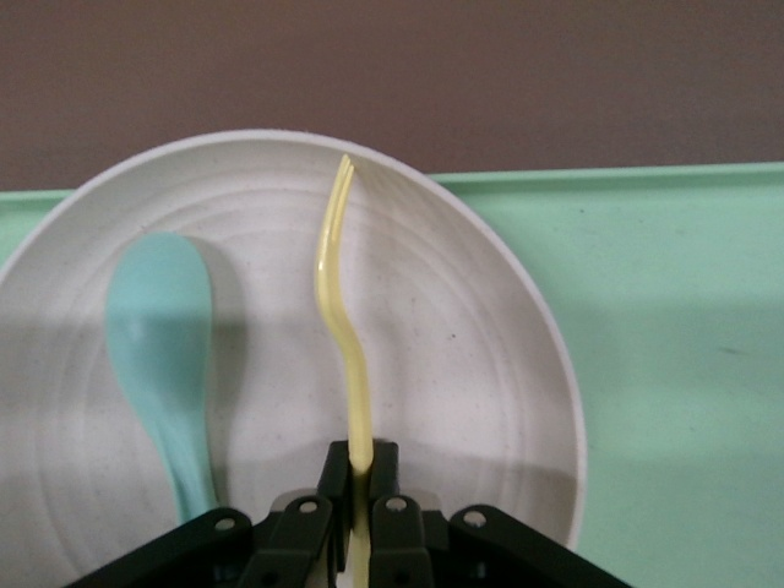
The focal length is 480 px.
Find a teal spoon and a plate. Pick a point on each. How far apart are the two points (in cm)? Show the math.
Teal spoon: at (159, 303), depth ~ 14.5 cm
Plate: at (474, 388), depth ~ 15.9 cm
Difference in the image plane ~ 10.3 cm
Depth difference = 15.9 - 14.5 = 1.4 cm
Distance = sqrt(difference in the image plane**2 + depth difference**2) = sqrt(10.3**2 + 1.4**2) = 10.4 cm
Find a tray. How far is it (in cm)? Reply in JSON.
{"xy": [654, 263], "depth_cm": 16.3}
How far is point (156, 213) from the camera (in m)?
0.154
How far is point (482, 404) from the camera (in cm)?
15.8
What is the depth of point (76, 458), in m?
0.163
